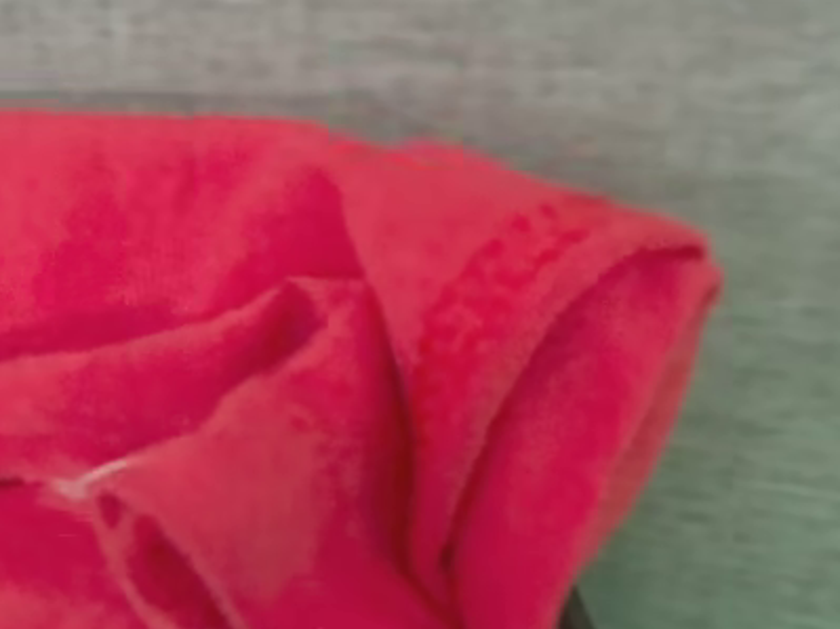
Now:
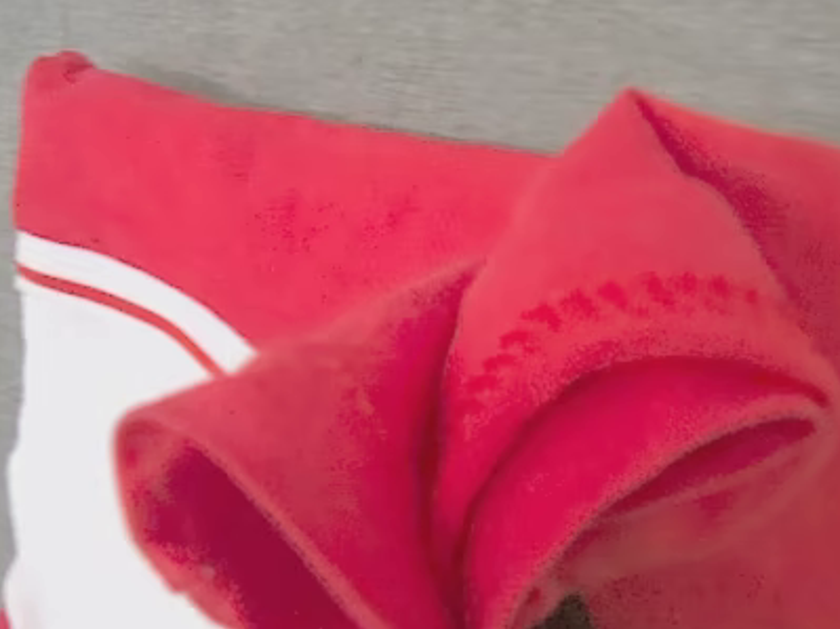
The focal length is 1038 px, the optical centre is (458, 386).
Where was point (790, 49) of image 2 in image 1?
out of view
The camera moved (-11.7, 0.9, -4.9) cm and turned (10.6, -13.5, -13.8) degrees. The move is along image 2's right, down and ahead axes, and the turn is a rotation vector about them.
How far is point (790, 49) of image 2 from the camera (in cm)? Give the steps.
In image 1: out of view, so can't triangulate
Depth by eye ≈ 19.4 cm
